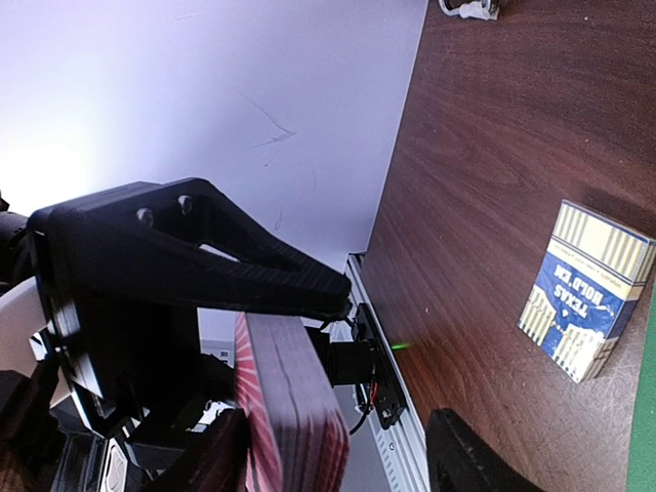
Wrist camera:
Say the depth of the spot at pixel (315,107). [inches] 18.9in.
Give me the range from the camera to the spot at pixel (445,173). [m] 0.350m.
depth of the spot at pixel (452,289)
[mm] 325mm.
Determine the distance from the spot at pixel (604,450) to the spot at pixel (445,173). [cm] 29.3cm.
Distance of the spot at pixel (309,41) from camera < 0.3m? No.
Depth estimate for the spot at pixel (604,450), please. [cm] 13.8cm.
